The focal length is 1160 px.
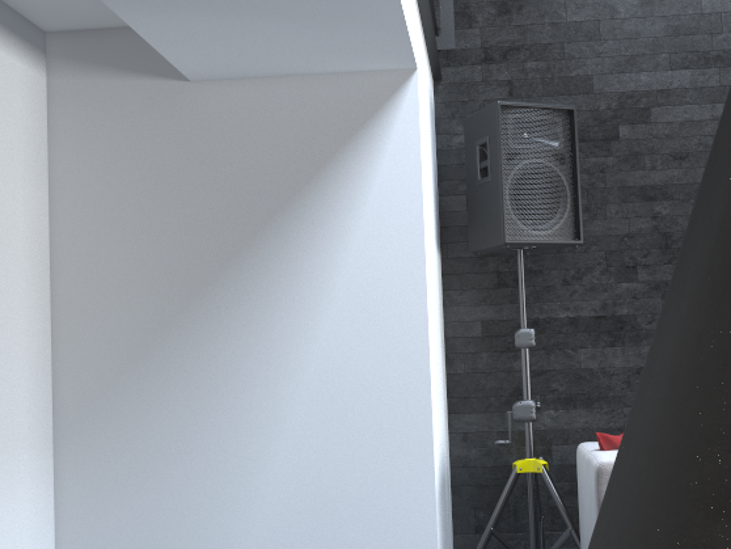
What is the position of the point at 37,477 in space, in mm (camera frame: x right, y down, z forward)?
(-1258, 778, 4481)

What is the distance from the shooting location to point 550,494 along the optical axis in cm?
552

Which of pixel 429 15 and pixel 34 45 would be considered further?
pixel 429 15

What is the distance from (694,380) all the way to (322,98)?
153 inches

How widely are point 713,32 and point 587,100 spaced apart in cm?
75

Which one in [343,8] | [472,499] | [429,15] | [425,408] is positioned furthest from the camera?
[472,499]

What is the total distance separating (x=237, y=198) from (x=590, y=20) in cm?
251

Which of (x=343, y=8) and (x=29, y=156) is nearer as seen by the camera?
(x=343, y=8)

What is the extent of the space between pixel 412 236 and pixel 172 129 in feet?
3.49

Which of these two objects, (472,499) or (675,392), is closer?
(675,392)

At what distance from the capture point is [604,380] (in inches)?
237

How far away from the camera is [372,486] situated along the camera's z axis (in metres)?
4.51

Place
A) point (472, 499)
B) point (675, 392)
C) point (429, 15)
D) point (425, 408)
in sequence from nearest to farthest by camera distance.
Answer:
point (675, 392), point (425, 408), point (429, 15), point (472, 499)

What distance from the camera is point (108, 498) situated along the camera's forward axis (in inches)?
182

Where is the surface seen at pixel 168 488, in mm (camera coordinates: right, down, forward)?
(-776, 841, 4594)

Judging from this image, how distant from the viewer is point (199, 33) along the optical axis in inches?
157

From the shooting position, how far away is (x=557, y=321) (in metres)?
6.07

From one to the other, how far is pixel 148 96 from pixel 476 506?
9.08 feet

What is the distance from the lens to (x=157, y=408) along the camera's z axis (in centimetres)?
462

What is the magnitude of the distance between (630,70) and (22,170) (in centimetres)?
325

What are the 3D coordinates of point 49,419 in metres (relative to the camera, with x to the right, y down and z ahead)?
(-1.25, 0.58, 4.63)

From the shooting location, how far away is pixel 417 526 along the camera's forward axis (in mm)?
4486

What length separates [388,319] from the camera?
4.55m
